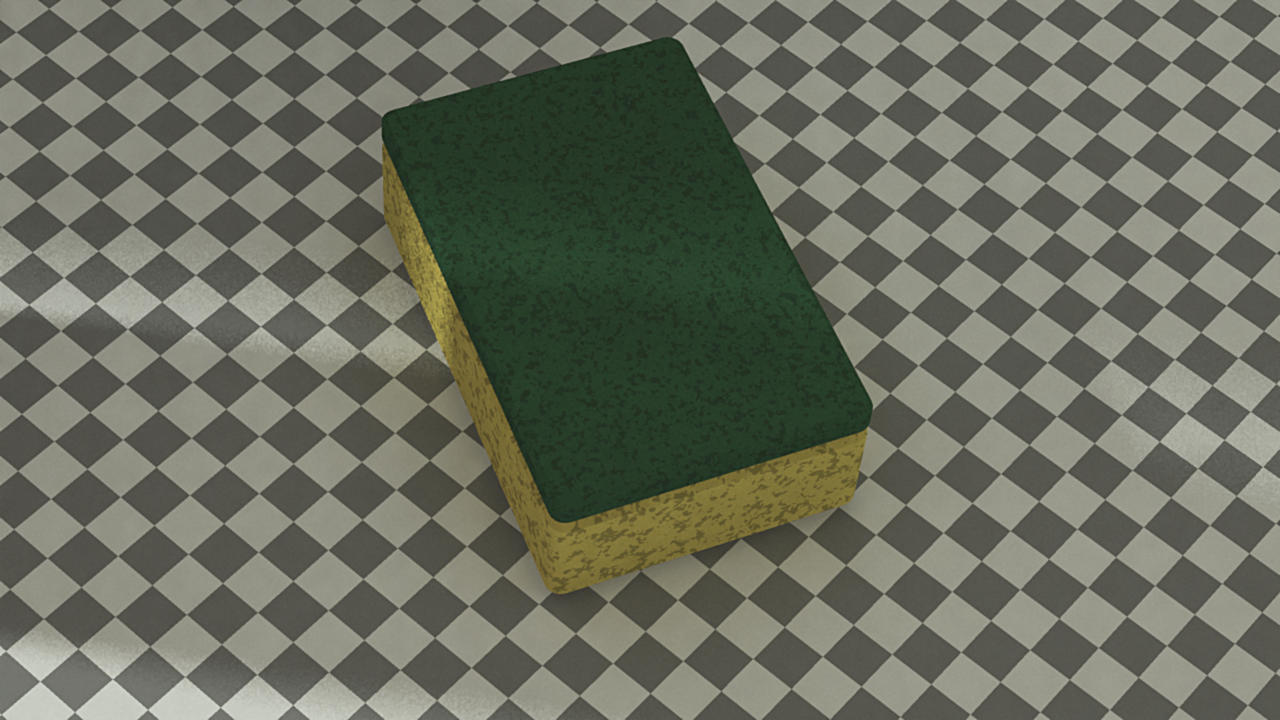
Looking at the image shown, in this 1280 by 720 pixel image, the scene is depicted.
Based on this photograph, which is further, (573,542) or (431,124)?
(431,124)

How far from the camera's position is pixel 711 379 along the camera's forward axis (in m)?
0.465

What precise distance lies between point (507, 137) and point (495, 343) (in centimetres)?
4.3

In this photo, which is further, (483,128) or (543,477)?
(483,128)

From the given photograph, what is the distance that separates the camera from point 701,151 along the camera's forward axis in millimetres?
492

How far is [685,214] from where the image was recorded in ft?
1.588

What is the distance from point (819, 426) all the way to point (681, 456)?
0.92 inches

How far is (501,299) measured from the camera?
0.472 metres

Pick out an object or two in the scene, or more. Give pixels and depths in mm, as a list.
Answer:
- sponge (621, 313): 471 mm

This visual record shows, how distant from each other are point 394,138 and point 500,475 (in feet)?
0.199

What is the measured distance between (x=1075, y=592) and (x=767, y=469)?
0.058 m

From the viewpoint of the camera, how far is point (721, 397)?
463 mm

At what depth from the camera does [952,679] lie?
18.46 inches

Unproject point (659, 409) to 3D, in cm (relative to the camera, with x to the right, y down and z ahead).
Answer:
(0.3, 0.8, 46.1)

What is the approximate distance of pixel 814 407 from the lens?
46.3 cm

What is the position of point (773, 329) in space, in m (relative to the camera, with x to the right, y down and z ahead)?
(0.022, -0.005, 0.471)

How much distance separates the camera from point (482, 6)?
0.547m
